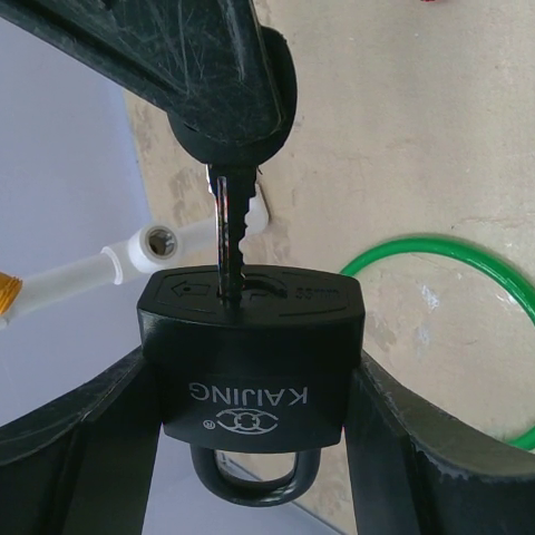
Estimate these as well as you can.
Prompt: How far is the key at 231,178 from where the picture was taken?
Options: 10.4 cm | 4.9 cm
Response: 10.4 cm

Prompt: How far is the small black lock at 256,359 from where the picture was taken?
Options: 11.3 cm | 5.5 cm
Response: 11.3 cm

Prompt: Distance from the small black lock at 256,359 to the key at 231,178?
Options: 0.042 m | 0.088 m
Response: 0.042 m

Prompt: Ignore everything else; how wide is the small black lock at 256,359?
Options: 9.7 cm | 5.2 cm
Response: 5.2 cm

